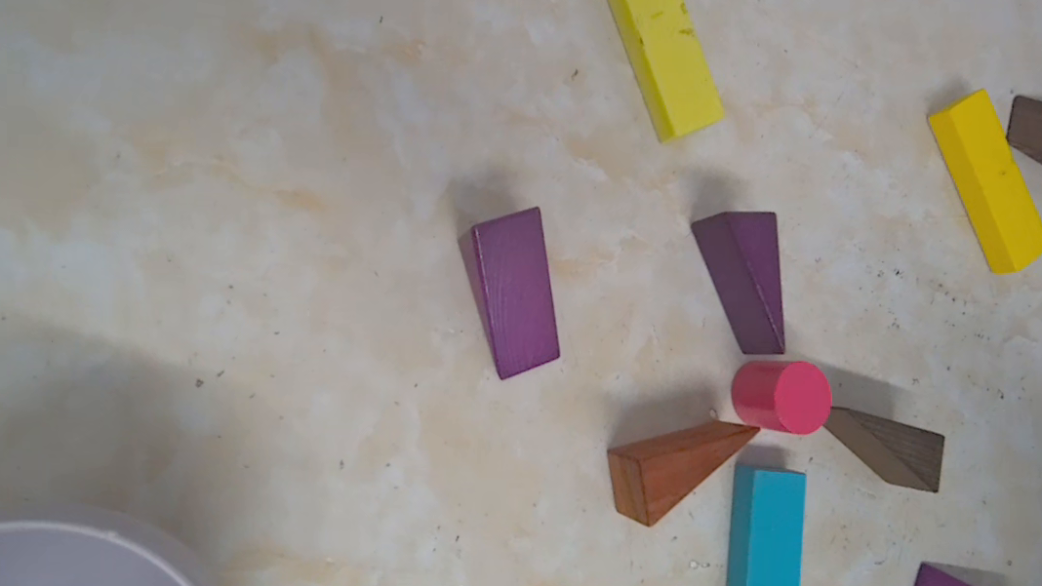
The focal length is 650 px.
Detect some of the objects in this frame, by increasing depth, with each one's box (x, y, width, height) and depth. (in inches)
- purple block: [462, 208, 98, 171], 10.3 in
- brown wooden block: [608, 421, 151, 105], 10.3 in
- red cylinder block: [731, 362, 101, 73], 11.1 in
- purple block: [692, 212, 93, 144], 11.2 in
- brown wooden block: [825, 407, 119, 85], 11.8 in

